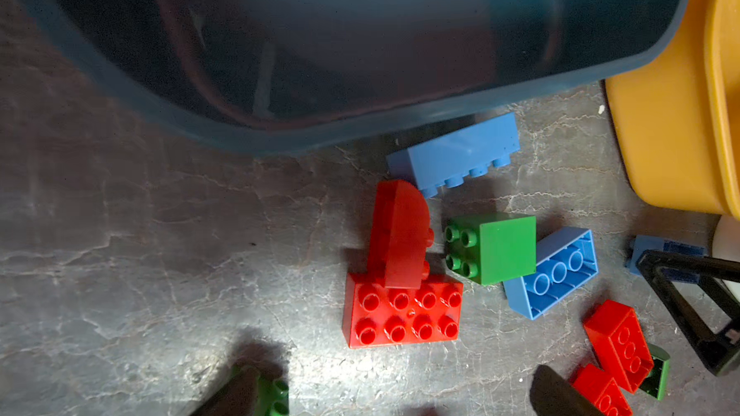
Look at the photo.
If the gripper kept going straight, would its path pass within 40 millimeters of the red eight-stud brick at (x=402, y=314)?
Yes.

Need to move the gripper away from the green square brick at (x=492, y=248) — which way sideways should it go?
Left.

Quick one: in the image, is the red eight-stud brick at (x=402, y=314) down or up from the green square brick at (x=492, y=248)?
Down.

